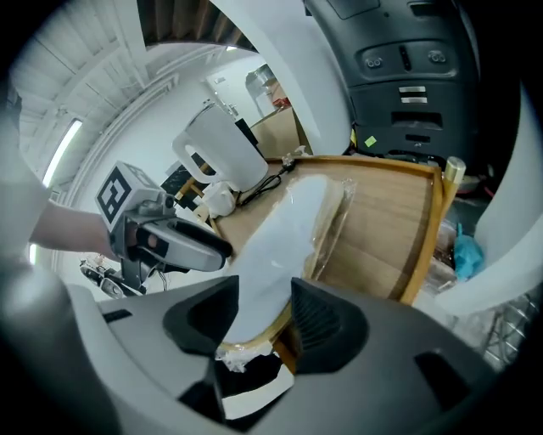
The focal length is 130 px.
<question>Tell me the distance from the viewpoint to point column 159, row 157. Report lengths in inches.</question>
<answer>around 82.7 in</answer>
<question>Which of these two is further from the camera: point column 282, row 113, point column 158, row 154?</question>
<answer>point column 158, row 154</answer>
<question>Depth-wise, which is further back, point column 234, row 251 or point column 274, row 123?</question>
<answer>point column 274, row 123</answer>
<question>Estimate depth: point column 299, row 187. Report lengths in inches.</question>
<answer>around 8.4 in</answer>
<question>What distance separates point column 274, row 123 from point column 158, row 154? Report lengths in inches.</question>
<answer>around 109.6 in</answer>
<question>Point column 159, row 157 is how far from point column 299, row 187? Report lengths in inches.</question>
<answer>around 125.8 in</answer>
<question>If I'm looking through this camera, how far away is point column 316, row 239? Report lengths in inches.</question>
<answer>around 5.4 in</answer>
